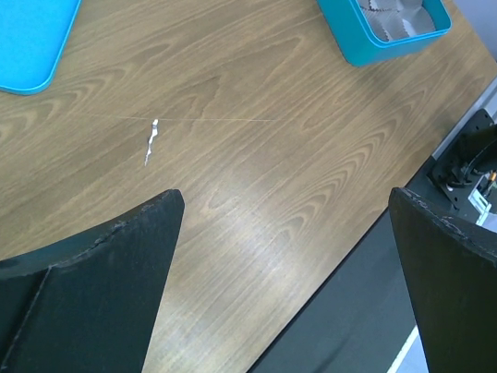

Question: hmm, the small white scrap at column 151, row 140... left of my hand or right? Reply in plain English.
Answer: Relative to the end effector, the small white scrap at column 151, row 140 falls on the left.

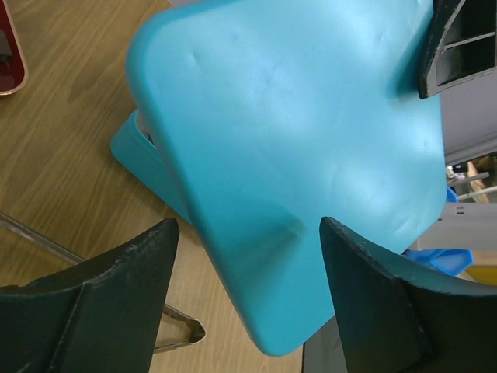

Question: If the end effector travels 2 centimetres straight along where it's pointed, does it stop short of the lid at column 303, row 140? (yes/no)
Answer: Yes

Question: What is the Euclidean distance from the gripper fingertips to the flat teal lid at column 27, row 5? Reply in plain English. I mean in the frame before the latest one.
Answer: The flat teal lid at column 27, row 5 is located 34.8 centimetres from the end effector's fingertips.

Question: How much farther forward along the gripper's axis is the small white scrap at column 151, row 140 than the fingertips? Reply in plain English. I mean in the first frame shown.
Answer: The along-axis distance from the fingertips to the small white scrap at column 151, row 140 works out to 15.6 centimetres.

